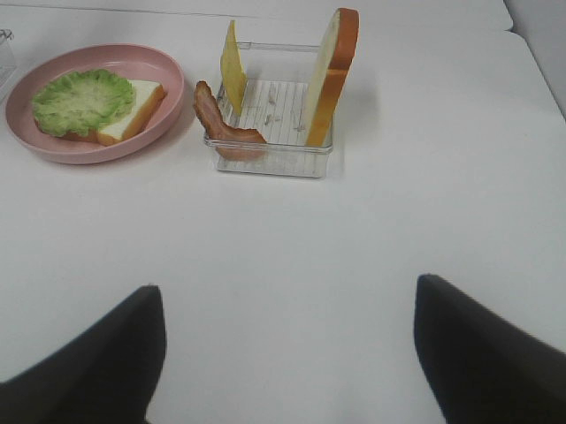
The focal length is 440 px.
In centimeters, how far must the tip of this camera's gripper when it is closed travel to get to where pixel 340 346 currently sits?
25.7

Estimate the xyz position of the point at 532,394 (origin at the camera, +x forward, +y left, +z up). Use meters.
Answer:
(0.069, -0.039, -0.031)

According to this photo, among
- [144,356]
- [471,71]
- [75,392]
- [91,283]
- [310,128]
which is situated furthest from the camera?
[471,71]

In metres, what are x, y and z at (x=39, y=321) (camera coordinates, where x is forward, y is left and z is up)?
(0.371, 0.202, -0.104)

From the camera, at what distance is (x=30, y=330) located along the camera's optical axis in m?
0.366

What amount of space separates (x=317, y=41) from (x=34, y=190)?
1.378 ft

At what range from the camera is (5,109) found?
0.501 meters

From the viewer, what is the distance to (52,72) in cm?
56.8

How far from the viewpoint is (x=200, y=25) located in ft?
2.230

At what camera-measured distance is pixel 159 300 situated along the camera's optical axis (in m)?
0.116

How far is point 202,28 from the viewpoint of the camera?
672mm

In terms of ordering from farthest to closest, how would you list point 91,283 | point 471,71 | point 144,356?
point 471,71 > point 91,283 > point 144,356

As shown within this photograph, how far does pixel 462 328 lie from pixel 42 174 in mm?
489

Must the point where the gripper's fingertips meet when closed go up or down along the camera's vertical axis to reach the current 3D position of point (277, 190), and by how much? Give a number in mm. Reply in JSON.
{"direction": "up", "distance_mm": 37}

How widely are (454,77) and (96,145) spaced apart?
1.507 ft

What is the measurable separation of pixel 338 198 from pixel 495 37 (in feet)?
1.318

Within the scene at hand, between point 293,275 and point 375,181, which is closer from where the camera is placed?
point 293,275

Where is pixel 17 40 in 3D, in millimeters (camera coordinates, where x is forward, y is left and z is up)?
(651, 387, 227)

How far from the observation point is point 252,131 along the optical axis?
1.539 feet

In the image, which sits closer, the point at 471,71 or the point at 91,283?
the point at 91,283

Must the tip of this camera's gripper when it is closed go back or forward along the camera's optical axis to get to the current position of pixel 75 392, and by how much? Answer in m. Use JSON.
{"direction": "back", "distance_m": 0.049}

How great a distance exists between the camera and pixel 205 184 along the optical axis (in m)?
0.472

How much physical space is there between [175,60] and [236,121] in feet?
0.510

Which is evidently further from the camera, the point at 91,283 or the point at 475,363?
the point at 91,283

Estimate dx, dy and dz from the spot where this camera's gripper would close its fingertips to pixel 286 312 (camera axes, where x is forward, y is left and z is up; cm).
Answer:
(25.5, -0.2, -6.8)

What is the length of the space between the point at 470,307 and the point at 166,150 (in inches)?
17.73

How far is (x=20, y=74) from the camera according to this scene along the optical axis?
1.961 feet
